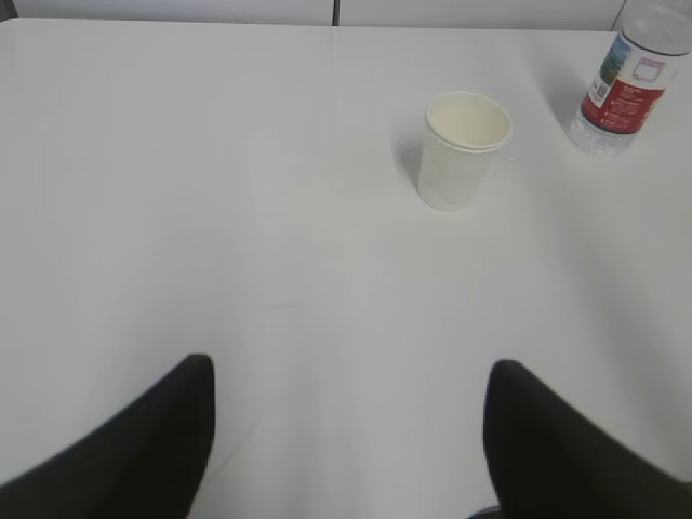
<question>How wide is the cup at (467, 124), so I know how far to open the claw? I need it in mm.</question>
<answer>59 mm</answer>
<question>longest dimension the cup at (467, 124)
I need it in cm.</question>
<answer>10.2 cm</answer>
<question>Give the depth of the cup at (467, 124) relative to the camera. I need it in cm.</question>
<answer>46.3 cm</answer>
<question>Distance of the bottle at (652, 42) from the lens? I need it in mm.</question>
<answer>453 mm</answer>
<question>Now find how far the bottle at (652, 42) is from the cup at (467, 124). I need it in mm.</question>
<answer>167 mm</answer>
